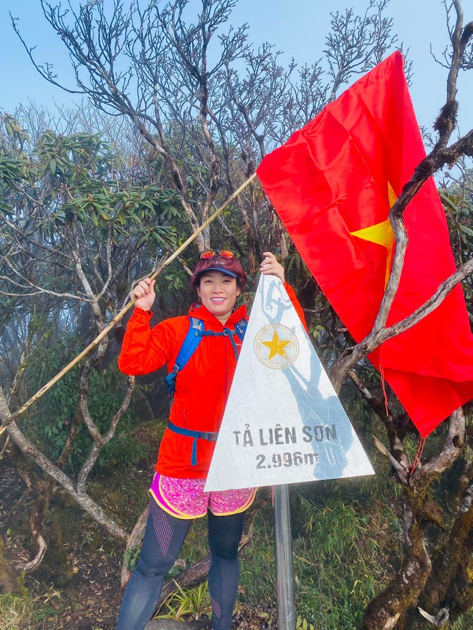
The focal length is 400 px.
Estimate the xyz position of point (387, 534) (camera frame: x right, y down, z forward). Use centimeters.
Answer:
(152, 221, 402)

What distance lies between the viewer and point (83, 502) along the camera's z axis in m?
3.61

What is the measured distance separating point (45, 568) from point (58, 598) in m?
0.32

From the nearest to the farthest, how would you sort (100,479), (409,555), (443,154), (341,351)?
(443,154) → (409,555) → (341,351) → (100,479)

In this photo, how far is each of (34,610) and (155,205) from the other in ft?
11.9

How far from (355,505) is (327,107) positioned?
3.77 meters

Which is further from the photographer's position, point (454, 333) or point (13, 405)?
point (13, 405)

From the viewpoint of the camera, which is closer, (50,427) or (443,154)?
(443,154)

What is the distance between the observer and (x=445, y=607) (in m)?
2.77

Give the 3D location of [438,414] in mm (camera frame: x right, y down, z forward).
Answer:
(1170, 578, 2314)

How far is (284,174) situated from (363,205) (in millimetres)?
504

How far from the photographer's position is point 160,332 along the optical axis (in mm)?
2252

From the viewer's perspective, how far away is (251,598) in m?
3.38

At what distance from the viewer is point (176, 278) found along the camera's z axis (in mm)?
4191

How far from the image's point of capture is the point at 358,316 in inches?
90.9

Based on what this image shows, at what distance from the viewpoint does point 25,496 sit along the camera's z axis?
13.8 ft

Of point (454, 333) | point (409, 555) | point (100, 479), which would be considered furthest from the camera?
point (100, 479)

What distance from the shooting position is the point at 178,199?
372 centimetres

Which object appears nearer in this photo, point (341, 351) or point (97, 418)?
point (341, 351)

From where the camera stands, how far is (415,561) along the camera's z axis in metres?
2.74

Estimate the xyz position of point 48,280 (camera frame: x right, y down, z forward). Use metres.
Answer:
(-2.38, -0.43, 5.06)

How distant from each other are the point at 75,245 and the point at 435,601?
4.09 m

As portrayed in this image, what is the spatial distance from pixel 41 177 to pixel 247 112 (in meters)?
2.11
